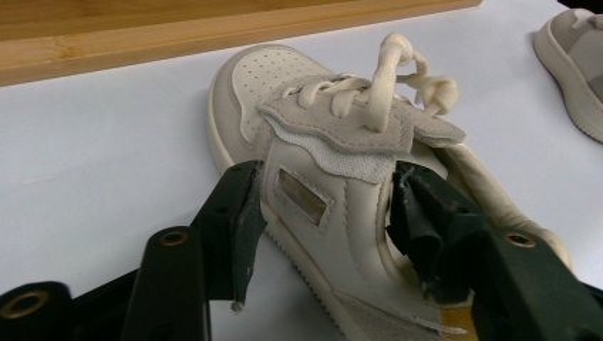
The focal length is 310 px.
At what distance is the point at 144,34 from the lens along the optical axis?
17.6 centimetres

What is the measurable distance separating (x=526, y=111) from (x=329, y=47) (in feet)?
0.55

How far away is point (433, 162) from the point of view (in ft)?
0.35

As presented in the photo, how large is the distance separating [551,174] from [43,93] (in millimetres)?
305

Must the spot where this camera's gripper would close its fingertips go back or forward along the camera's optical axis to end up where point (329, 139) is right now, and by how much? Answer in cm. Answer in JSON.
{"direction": "back", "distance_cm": 2.5}

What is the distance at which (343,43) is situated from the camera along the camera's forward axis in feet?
0.78

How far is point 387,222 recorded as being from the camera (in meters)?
0.09

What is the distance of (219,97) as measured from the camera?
0.14 meters

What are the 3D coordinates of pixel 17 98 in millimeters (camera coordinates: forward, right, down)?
(145, -135, -34)

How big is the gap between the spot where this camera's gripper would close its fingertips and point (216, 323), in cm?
6.4

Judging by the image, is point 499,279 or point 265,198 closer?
point 499,279

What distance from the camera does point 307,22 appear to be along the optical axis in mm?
227

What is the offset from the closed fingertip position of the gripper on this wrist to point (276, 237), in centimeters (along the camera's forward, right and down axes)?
(0.7, -1.9, 1.9)

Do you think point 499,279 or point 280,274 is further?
point 280,274

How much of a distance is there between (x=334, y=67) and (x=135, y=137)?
0.14 meters

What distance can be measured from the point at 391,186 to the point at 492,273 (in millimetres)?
32

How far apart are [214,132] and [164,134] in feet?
0.12

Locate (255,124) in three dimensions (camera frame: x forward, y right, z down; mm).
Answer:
(118, -18, -18)

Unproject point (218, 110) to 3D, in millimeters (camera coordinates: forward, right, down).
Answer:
(137, -37, -27)

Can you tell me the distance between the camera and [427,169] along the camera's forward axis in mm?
92

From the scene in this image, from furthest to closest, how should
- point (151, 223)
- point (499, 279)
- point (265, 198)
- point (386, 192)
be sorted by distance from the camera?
point (151, 223) > point (265, 198) > point (386, 192) > point (499, 279)

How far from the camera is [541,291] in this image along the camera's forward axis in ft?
0.17

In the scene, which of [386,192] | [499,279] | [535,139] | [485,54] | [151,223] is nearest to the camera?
[499,279]

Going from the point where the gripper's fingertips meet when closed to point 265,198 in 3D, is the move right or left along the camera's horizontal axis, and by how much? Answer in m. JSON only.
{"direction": "left", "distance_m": 0.022}

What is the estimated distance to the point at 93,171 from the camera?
13.5 cm

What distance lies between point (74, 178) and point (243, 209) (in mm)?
99

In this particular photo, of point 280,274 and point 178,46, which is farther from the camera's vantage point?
point 178,46
